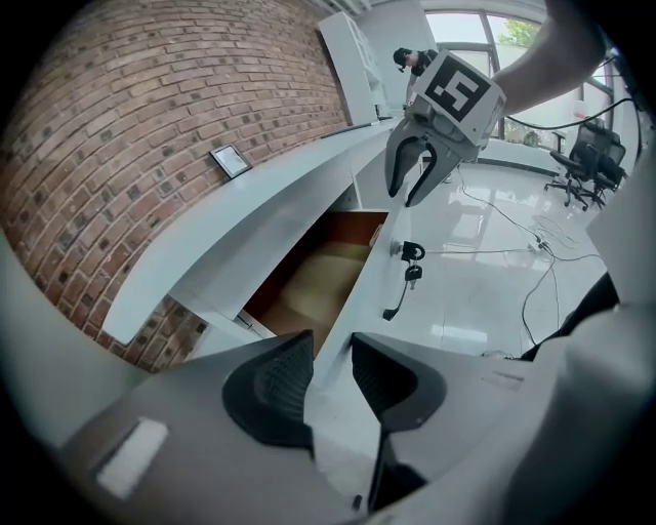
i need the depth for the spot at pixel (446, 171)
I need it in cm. 15.6cm.
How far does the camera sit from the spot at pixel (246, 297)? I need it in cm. 13.8cm.
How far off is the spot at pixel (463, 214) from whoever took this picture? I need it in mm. 982mm.
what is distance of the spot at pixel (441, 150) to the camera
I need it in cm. 14.7cm.
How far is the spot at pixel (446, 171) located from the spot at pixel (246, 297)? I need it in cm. 27.5cm.
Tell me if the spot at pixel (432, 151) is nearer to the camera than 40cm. Yep.
